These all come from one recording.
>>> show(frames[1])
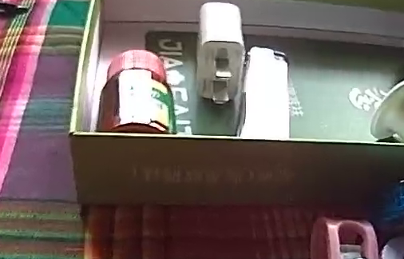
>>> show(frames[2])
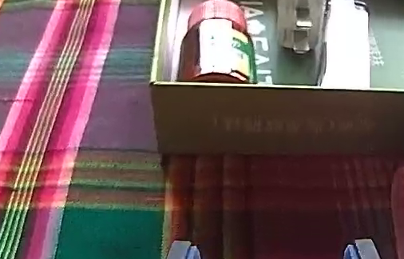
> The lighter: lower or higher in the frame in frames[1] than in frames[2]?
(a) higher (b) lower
(b) lower
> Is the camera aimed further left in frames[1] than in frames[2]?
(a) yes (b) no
(b) no
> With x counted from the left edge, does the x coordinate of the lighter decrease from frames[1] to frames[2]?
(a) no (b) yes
(a) no
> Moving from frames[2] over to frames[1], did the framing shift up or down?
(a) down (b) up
(b) up
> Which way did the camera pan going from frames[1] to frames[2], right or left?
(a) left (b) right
(a) left
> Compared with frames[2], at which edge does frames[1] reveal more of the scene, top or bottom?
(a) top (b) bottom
(a) top
